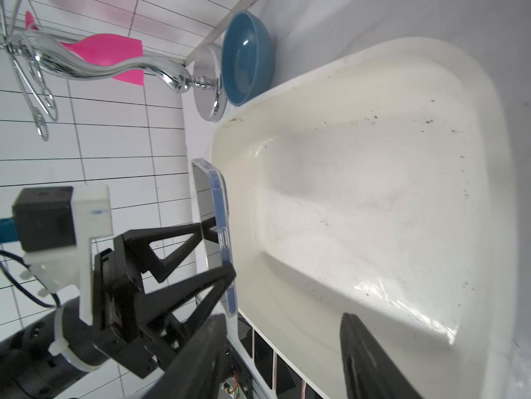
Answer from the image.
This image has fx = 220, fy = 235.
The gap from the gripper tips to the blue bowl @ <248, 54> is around 38.7 cm.
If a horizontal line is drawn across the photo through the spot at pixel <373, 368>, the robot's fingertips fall above it.
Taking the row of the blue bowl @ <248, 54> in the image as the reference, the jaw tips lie below it.
